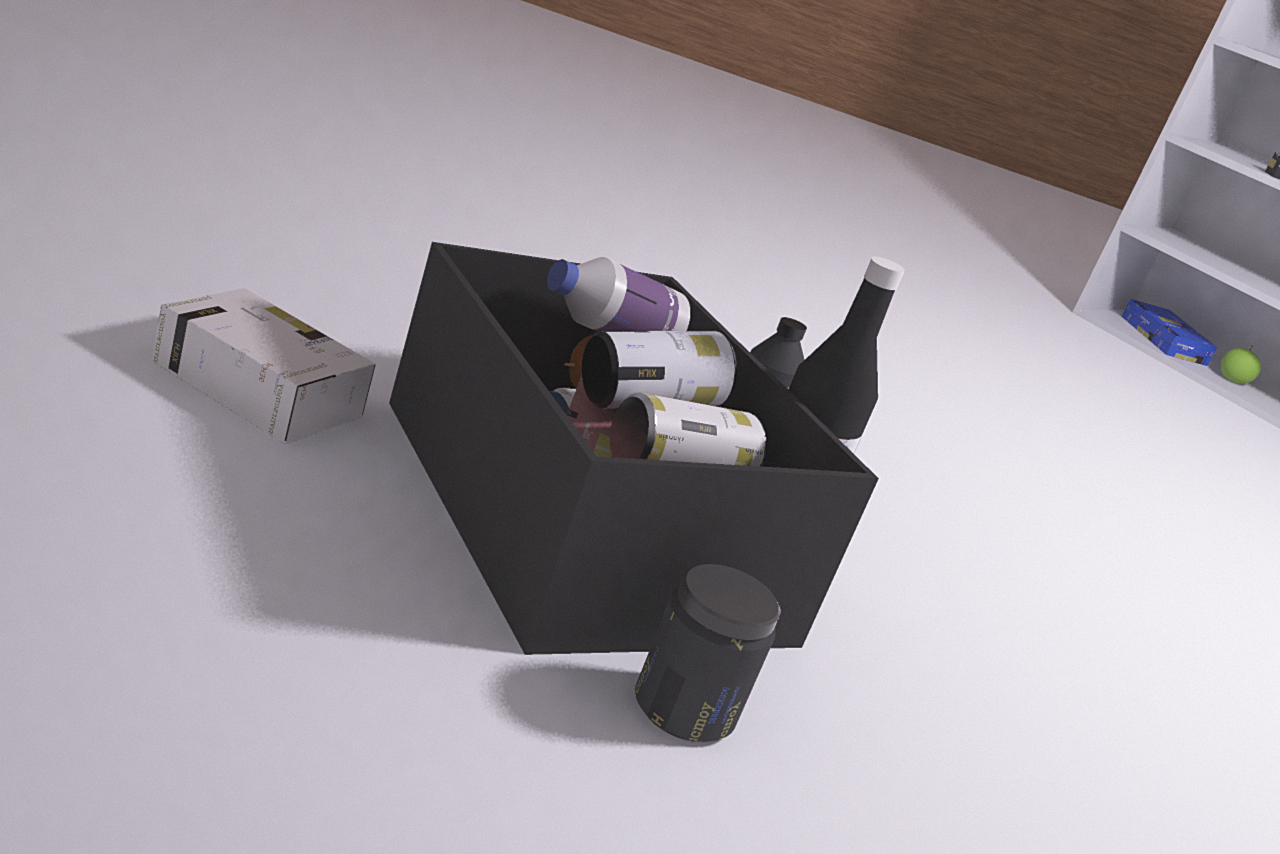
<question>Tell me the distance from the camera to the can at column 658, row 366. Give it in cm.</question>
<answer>110.0 centimeters.</answer>
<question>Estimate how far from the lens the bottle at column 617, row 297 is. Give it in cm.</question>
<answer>119.1 centimeters.</answer>
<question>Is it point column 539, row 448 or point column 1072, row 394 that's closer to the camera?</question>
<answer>Point column 539, row 448.</answer>
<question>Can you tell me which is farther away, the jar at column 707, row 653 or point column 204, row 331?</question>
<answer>Point column 204, row 331.</answer>
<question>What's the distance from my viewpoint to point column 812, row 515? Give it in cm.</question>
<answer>102.8 centimeters.</answer>
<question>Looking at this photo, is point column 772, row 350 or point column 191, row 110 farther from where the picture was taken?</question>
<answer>Point column 191, row 110.</answer>
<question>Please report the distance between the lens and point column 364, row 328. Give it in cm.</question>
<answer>139.7 centimeters.</answer>
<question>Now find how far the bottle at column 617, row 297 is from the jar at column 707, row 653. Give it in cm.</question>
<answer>40.0 centimeters.</answer>
